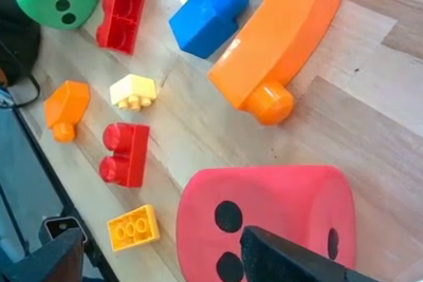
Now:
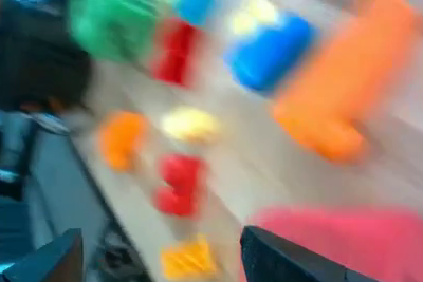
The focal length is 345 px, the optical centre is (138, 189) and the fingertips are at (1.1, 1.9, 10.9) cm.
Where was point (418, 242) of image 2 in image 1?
[336, 192]
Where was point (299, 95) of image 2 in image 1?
[237, 59]
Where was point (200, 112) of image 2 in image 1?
[144, 79]
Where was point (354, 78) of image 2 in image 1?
[285, 39]
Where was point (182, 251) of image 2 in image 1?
[128, 221]
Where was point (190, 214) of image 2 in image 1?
[135, 183]
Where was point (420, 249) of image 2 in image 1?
[338, 199]
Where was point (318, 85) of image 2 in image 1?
[252, 46]
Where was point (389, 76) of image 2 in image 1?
[317, 37]
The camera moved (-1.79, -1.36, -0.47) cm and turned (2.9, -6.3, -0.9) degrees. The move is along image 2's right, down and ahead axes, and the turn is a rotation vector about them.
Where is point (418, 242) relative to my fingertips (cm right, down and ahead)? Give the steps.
Same point in image 1: (336, 192)
Lens distortion: small, but the point shifts too little to triangulate reliably
Depth ≈ 17.6 cm
Right of the camera ≈ 14.5 cm
Down from the camera ≈ 2.8 cm
Offset = (right, down, depth) - fingertips = (14.5, 2.8, 17.6) - (1.1, 1.9, 10.9) = (13.4, 0.9, 6.7) cm
Between the fingers? no
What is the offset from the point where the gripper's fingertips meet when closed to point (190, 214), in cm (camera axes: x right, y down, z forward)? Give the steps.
Same point in image 1: (135, 183)
Lens distortion: small
With the camera's turn undone = (135, 183) rotated by (-2.9, 6.3, 0.9) degrees = (173, 201)
Shift in x = 173 - 190 = -17 px
Pixels from centre = 173 - 138 = 35 px
Depth = (focal length · move right - pixels from centre · move ahead) / shift = (345 · (-1.79) - 35 · (-0.47)) / (-17) = (-617.55 - (-16.45)) / (-17) = -601.1 / (-17) = 35.4 cm
Right of the camera = (x - centre x) · depth / focal length = (190 - 138) · 35.4 / 345 = 5.3 cm
Down from the camera = (y - centre y) · depth / focal length = (214 - 189) · 35.4 / 345 = 2.6 cm
Offset = (right, down, depth) - fingertips = (5.3, 2.6, 35.4) - (1.1, 1.9, 10.9) = (4.2, 0.7, 24.5) cm
Between the fingers? no
